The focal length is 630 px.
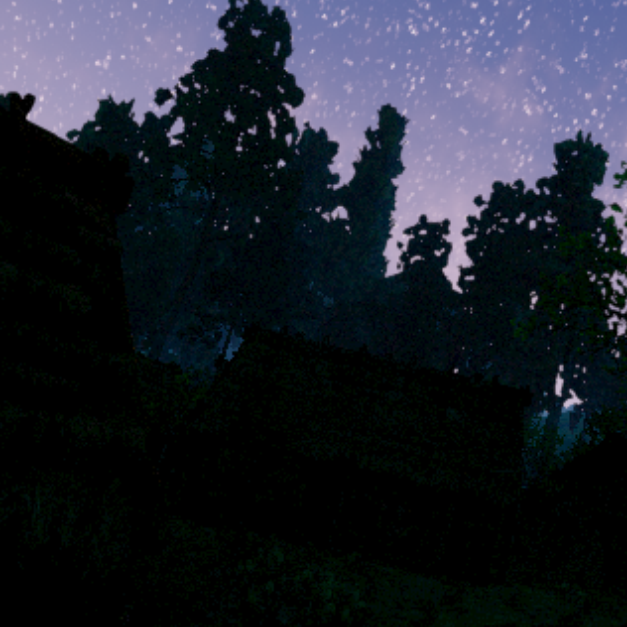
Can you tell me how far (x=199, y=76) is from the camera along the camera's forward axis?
3253 inches

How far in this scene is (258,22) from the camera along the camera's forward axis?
3308 inches

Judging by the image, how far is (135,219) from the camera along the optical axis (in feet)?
279

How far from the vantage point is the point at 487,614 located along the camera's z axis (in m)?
15.7

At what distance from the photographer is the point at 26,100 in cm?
979

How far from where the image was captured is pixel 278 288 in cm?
8166
